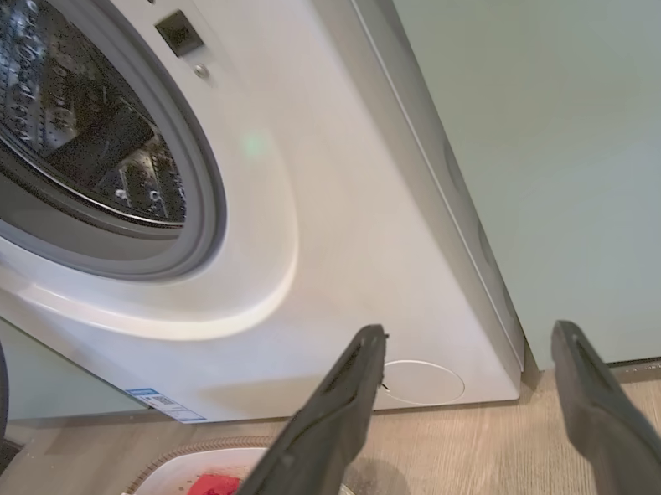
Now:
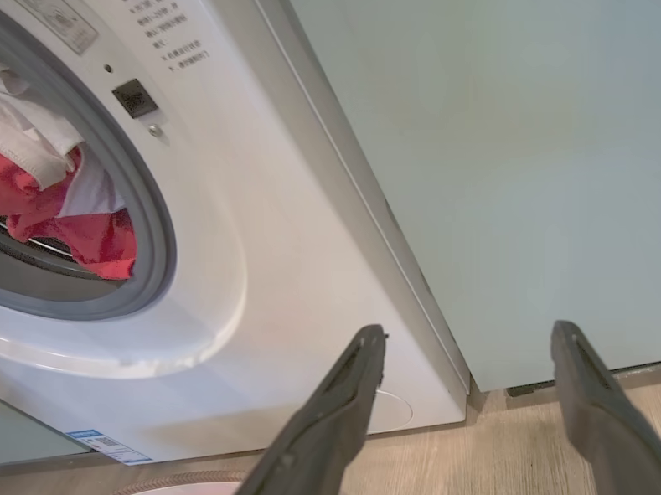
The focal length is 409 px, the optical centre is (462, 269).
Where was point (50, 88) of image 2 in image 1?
[89, 23]
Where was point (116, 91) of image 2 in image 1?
[160, 26]
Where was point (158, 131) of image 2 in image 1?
[205, 72]
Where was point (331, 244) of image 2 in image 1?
[387, 201]
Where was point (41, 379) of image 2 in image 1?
[99, 338]
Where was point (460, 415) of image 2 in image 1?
[514, 392]
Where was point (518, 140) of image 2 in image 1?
[615, 75]
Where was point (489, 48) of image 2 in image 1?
out of view
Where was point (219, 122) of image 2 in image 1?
[267, 56]
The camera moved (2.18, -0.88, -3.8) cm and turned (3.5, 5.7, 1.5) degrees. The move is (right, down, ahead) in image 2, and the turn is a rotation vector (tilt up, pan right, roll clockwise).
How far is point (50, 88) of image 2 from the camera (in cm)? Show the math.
In image 1: (89, 23)
Lens distortion: too large to triangulate
Depth: about 26.2 cm
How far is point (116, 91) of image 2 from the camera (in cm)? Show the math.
In image 1: (160, 26)
Lens distortion: too large to triangulate
Depth: about 26.5 cm
